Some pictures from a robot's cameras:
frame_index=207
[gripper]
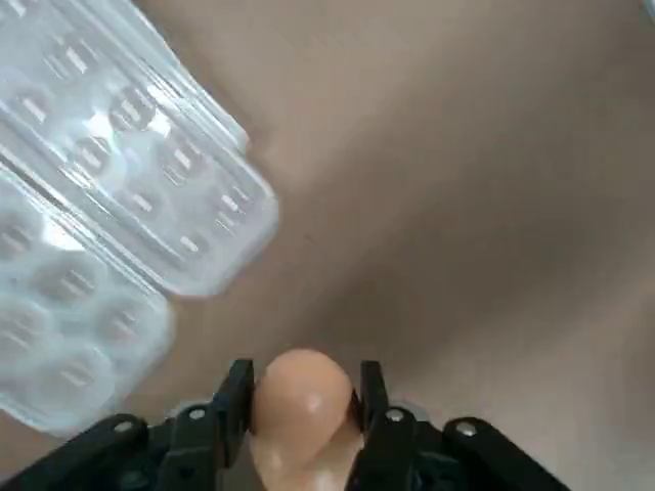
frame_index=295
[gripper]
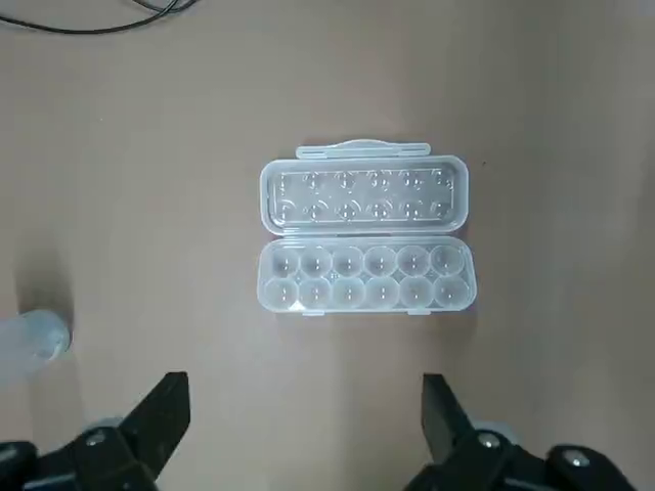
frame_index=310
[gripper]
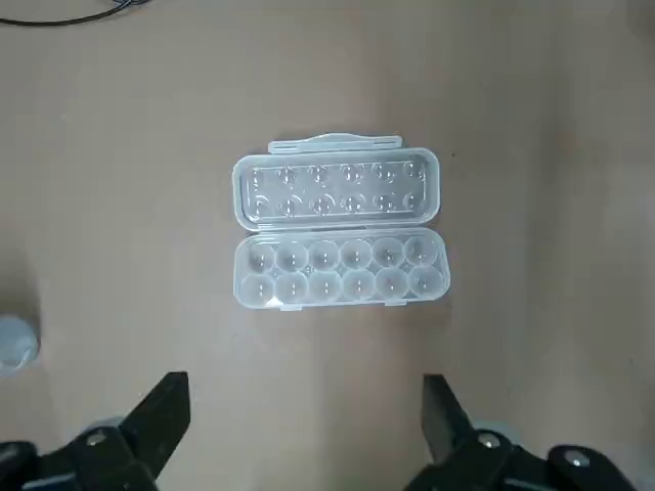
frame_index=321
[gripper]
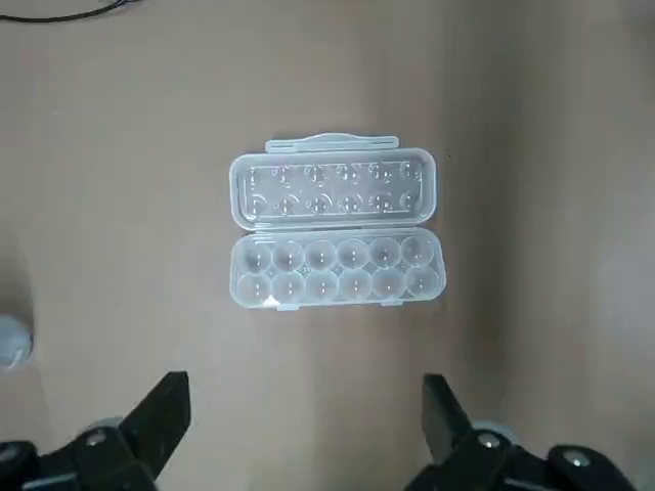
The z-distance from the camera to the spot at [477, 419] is 64.6 centimetres.
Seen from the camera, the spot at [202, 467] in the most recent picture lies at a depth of 64.6 centimetres.
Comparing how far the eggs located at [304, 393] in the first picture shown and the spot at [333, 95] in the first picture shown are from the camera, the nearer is the eggs located at [304, 393] in the first picture shown.
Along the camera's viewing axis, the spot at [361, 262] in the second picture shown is 59.5 centimetres out.
